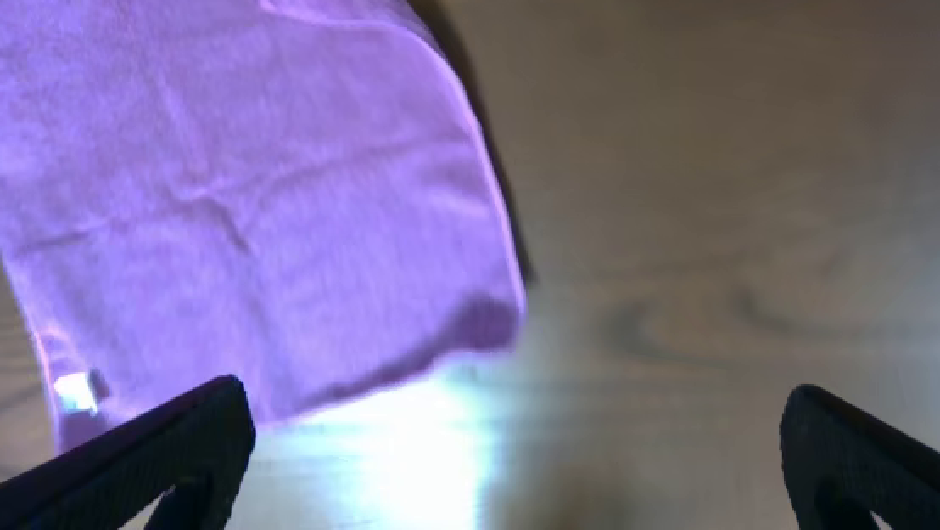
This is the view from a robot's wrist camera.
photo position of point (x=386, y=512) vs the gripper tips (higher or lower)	Lower.
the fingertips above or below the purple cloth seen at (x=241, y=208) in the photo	Below.
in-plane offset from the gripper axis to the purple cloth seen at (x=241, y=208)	Left 160 mm and down 56 mm.
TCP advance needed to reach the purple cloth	224 mm.
